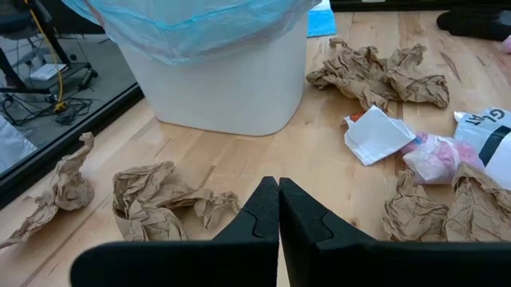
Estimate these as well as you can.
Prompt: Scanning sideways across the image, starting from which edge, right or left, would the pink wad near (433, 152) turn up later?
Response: left

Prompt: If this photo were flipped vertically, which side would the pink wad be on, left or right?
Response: right

